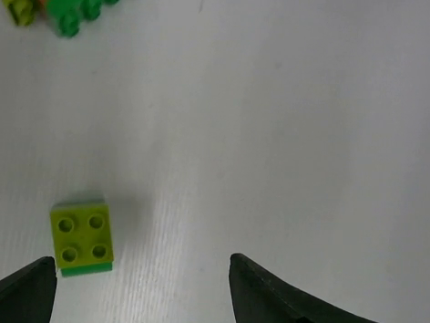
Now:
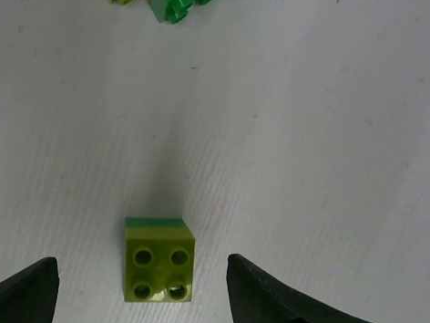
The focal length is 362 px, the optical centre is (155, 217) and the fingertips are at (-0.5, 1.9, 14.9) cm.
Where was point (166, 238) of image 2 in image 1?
[83, 208]
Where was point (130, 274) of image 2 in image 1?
[57, 242]
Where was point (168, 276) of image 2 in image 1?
[89, 240]
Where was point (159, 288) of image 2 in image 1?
[84, 251]
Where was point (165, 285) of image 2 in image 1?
[88, 247]
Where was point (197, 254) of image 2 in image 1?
[114, 221]
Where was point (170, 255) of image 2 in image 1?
[88, 221]
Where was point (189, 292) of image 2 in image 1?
[110, 251]
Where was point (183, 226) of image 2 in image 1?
[102, 202]
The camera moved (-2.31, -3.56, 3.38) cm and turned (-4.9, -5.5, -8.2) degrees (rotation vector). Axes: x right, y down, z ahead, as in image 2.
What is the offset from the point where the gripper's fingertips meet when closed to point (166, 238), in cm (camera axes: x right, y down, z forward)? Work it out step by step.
Match in image 1: (83, 208)
Lens distortion: small
With the camera's turn undone = (83, 208) rotated by (4.9, 5.5, 8.2) degrees = (122, 170)
Parallax in y = 170 − 238 = -68 px
Pixels from centre = 170 − 217 = -47 px
Depth = (focal length × move down − pixels from centre × move ahead) ÷ parallax = (362 × (-3.56) − (-47) × 3.38) ÷ (-68) = (-1288.72 − (-158.86)) ÷ (-68) = -1129.86 ÷ (-68) = 16.6 cm
Right of the camera = (x − centre x) × depth ÷ focal length = (166 − 155) × 16.6 ÷ 362 = 0.5 cm
Down from the camera = (y − centre y) × depth ÷ focal length = (238 − 217) × 16.6 ÷ 362 = 1.0 cm
From the fingertips = (right, down, depth) − fingertips = (0.5, 1.0, 16.6) − (-0.5, 1.9, 14.9) = (1.0, -0.9, 1.7) cm
Between the fingers? no
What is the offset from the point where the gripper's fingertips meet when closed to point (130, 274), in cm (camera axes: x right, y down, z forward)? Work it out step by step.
Match in image 1: (57, 242)
Lens distortion: small
With the camera's turn undone = (57, 242) rotated by (4.9, 5.5, 8.2) degrees = (93, 199)
Parallax in y = 199 − 274 = -75 px
Pixels from centre = 199 − 217 = -18 px
Depth = (focal length × move down − pixels from centre × move ahead) ÷ parallax = (362 × (-3.56) − (-18) × 3.38) ÷ (-75) = (-1288.72 − (-60.84)) ÷ (-75) = -1227.88 ÷ (-75) = 16.4 cm
Right of the camera = (x − centre x) × depth ÷ focal length = (130 − 155) × 16.4 ÷ 362 = -1.1 cm
Down from the camera = (y − centre y) × depth ÷ focal length = (274 − 217) × 16.4 ÷ 362 = 2.6 cm
From the fingertips = (right, down, depth) − fingertips = (-1.1, 2.6, 16.4) − (-0.5, 1.9, 14.9) = (-0.6, 0.7, 1.5) cm
Between the fingers? maybe
